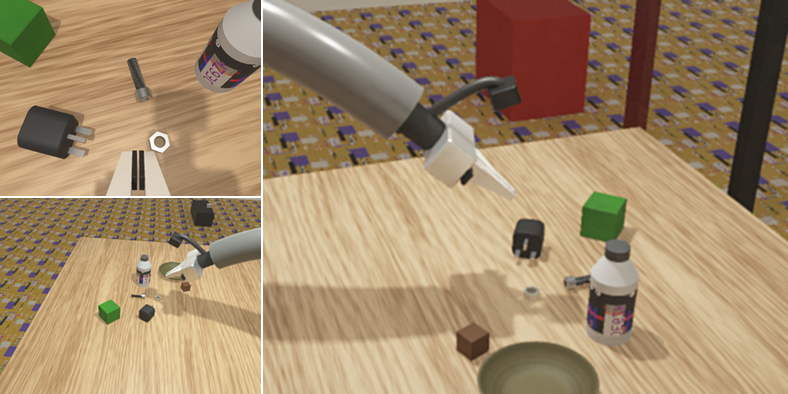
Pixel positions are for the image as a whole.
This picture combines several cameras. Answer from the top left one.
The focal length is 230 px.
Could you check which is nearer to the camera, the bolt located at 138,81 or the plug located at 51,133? The plug
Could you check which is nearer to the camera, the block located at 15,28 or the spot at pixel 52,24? The block located at 15,28
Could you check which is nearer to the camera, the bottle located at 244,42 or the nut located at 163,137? The bottle
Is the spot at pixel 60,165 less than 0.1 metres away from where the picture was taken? No
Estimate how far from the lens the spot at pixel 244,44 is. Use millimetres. About 189 millimetres
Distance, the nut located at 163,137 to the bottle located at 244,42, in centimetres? About 12 centimetres
